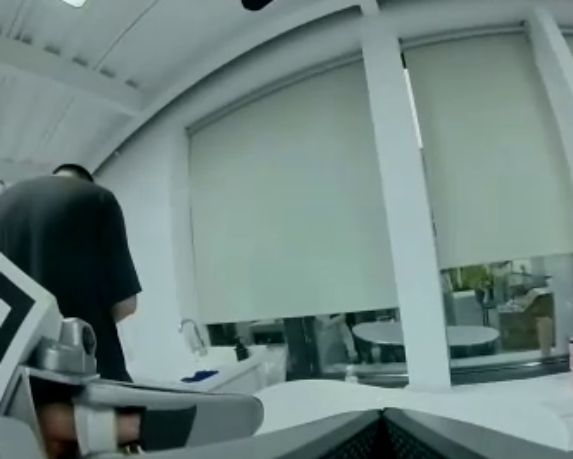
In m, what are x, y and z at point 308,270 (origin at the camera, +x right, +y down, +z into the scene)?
(0.120, 0.235, 1.540)

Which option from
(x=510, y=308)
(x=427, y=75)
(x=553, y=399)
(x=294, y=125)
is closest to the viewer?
(x=553, y=399)

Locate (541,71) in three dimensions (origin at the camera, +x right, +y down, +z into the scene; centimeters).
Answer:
(127.4, -100.5, 93.1)

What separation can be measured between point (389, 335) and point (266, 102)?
5.882ft

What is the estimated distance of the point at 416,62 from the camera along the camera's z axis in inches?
52.88

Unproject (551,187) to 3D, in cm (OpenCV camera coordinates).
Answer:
(125.3, -29.4, 86.1)

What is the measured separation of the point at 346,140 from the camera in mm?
1500

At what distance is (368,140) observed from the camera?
1.424 m

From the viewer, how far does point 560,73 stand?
771 mm

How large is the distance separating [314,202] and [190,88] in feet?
4.729

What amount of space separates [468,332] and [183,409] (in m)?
1.609

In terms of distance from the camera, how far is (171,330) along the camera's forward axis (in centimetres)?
195.1

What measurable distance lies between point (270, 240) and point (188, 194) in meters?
0.909

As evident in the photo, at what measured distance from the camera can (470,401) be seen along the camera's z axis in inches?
30.19

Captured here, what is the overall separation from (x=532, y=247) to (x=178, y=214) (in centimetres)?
233.0

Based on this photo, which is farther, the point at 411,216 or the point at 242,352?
the point at 242,352

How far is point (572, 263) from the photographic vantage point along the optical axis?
86.6 cm

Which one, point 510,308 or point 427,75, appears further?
point 427,75

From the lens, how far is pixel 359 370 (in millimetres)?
1538

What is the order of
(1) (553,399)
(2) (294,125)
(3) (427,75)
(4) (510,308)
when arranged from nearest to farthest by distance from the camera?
(1) (553,399)
(4) (510,308)
(3) (427,75)
(2) (294,125)

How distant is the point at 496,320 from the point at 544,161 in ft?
3.129

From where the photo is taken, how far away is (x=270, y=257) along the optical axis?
1.698 m

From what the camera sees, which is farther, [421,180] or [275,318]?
[275,318]
